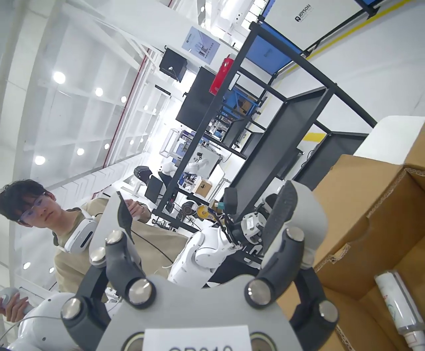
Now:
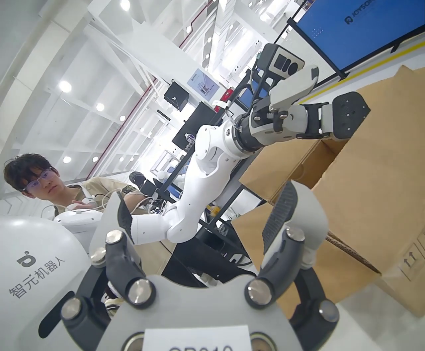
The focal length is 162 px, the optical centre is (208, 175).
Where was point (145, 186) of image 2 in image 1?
[151, 182]
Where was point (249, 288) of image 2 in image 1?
on the gripper
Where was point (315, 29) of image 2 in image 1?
out of view
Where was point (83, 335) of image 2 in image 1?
on the gripper
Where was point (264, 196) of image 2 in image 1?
hidden
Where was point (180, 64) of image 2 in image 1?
[174, 25]
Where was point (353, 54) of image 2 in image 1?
out of view
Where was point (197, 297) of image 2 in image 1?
on the gripper
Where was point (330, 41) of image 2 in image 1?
out of view
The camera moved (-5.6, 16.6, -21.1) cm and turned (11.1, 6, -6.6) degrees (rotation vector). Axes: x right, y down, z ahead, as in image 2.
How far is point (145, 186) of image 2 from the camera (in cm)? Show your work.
In image 1: (151, 182)
Lens distortion: small
With the camera's turn undone = (151, 182) rotated by (-11.1, -6, 6.6) degrees = (127, 207)
Disparity in y = 207 - 186 = 21 px
Pixels from centre = 207 - 175 = 32 px
Depth = (focal length * move down - pixels from centre * move ahead) / disparity = (162 * 16.6 - 32 * (-21.1)) / 21 = (2689.2 - (-675.2)) / 21 = 3364.4 / 21 = 160.2 cm
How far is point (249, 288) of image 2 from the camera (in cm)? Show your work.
In image 1: it moves with the camera, so can't triangulate
Depth by eye ≈ 5.8 cm
